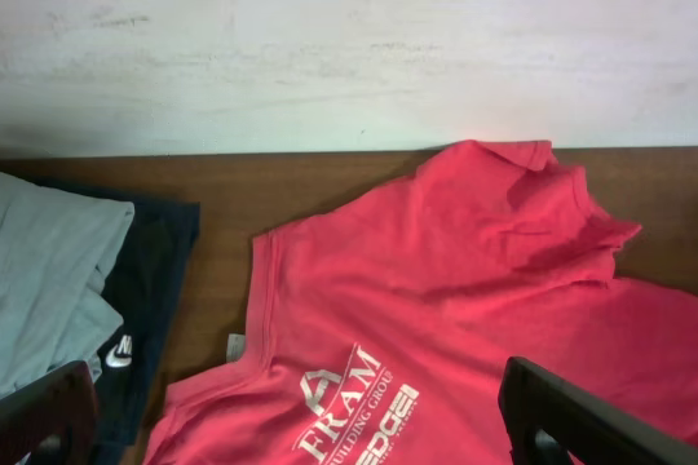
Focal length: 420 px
Splitting the photo down the middle, which half would be safe to throw away if the part of the dark garment located at x=142, y=284 is needed, left or right?
right
The logo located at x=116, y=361 would linger in the frame longest under a pan in which direction, left or right?
left
Were the logo moved across to the gripper's other side, would it appear right of the gripper in the image?
yes
